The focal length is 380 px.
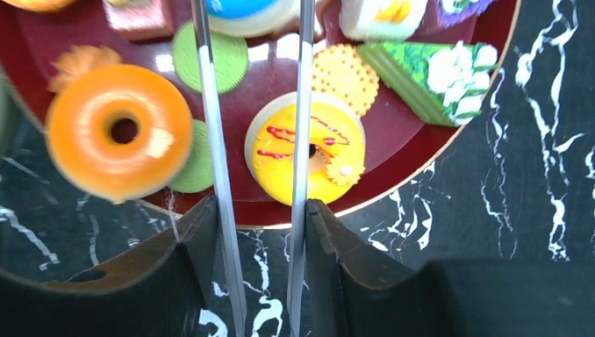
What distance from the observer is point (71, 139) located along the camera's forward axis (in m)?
0.173

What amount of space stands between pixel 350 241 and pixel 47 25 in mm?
211

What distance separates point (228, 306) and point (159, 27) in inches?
7.06

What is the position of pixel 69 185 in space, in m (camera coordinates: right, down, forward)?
(-0.139, 0.010, 0.225)

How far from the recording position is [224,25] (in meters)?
0.198

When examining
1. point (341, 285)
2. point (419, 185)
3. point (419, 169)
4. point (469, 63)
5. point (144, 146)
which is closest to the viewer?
point (341, 285)

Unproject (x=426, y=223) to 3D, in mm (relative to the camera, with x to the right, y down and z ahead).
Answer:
(90, 38, 270)

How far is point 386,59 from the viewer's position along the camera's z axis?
0.682 feet

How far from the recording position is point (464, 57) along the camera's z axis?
20.7cm

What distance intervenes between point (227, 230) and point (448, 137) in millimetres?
155

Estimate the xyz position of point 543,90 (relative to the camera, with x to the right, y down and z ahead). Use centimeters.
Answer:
(17.1, -5.4, 26.9)

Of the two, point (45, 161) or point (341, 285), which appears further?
point (45, 161)

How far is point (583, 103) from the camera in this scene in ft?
0.905

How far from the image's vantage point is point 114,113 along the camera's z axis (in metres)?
0.181

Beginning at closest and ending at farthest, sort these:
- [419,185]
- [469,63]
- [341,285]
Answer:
1. [341,285]
2. [469,63]
3. [419,185]

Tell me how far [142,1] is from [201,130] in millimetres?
74

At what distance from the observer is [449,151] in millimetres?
264

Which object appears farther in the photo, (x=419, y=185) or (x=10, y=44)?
(x=419, y=185)

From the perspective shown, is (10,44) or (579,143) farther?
(579,143)

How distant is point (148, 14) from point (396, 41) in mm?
133

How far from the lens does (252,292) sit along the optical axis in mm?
256

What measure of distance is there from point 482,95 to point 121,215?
0.746 ft

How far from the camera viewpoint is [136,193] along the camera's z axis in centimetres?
18.1
